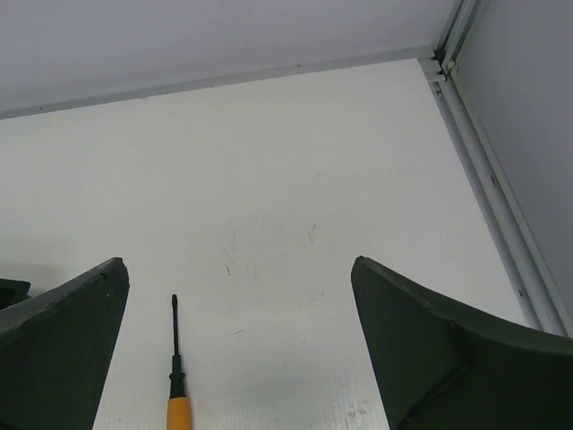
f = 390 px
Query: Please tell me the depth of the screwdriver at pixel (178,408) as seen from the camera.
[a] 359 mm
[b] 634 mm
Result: [a]
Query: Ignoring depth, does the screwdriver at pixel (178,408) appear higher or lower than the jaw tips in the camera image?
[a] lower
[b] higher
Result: [a]
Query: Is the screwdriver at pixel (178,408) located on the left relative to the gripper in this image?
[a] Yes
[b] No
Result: [a]
